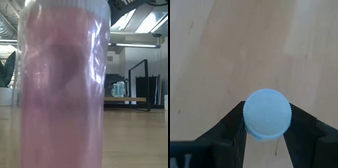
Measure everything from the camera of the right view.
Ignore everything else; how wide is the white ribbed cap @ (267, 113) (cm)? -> 2.6 centimeters
